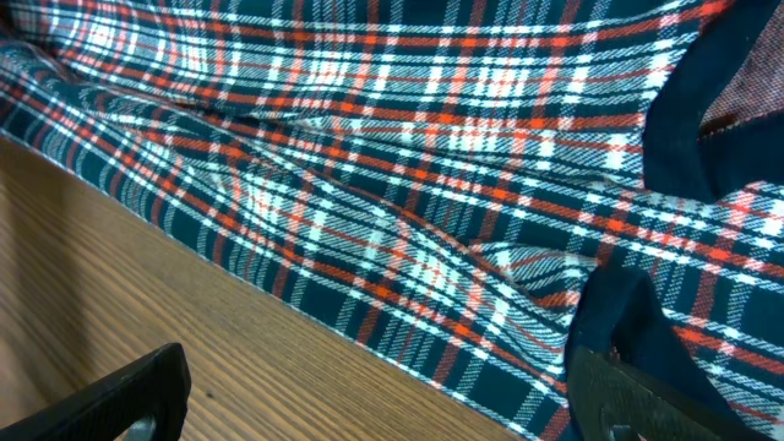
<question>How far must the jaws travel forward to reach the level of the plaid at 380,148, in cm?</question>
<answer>Still 12.7 cm.</answer>
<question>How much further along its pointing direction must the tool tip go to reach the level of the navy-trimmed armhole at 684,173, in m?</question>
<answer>Close to 0.058 m.</answer>
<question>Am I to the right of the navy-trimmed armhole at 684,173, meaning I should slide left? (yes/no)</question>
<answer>no</answer>
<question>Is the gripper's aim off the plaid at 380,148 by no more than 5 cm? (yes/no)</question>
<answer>yes</answer>
